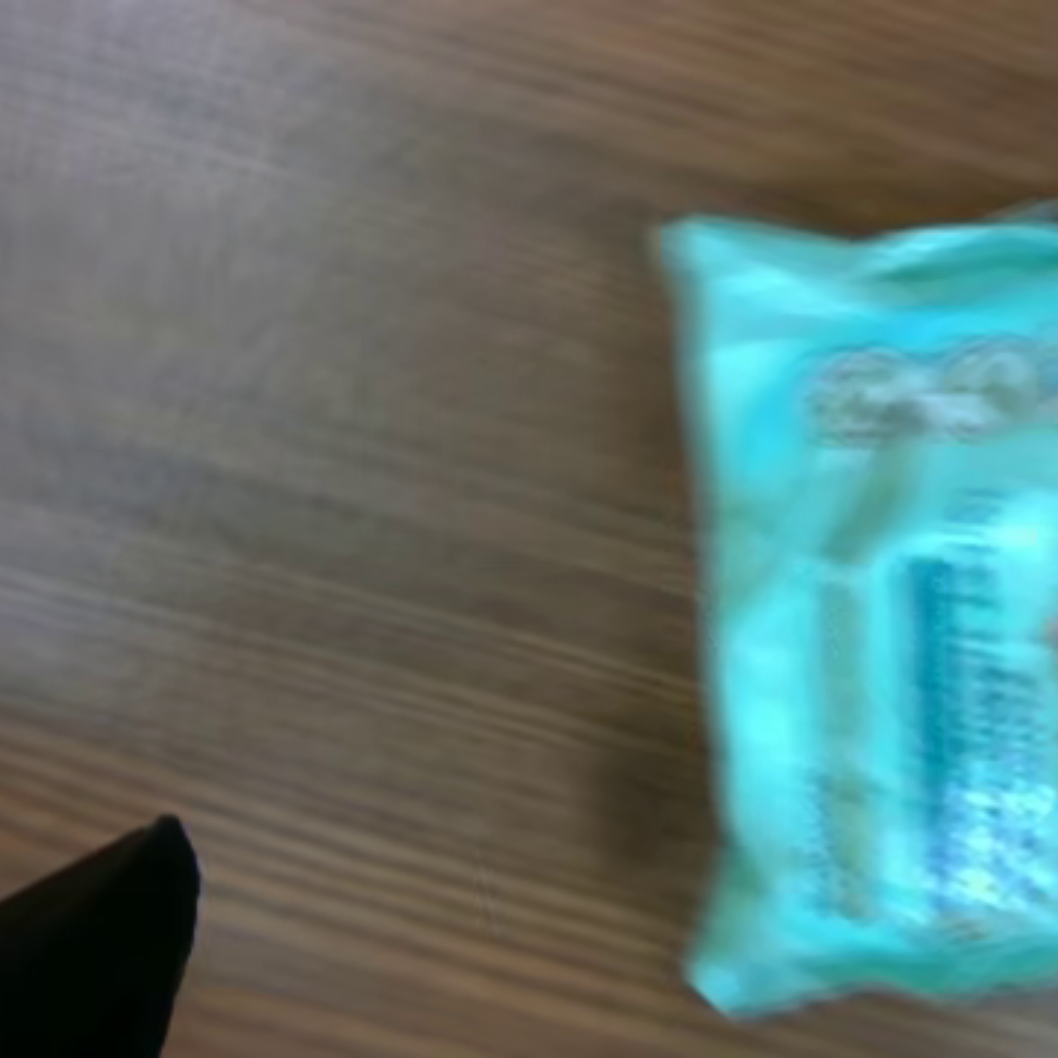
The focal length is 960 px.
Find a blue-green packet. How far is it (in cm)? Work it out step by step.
Position in the image: (971, 392)
Edge pixels: (997, 221), (1019, 982)
Size in the image = √((1019 − 997)² + (982 − 221)²) = 761 px
Physical size ≈ 11.9 cm
Depth = focal length × physical size / size in the image = 960 × 11.9 / 761 = 15.0 cm
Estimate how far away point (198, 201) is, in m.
0.151
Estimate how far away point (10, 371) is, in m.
0.158
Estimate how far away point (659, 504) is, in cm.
16.1
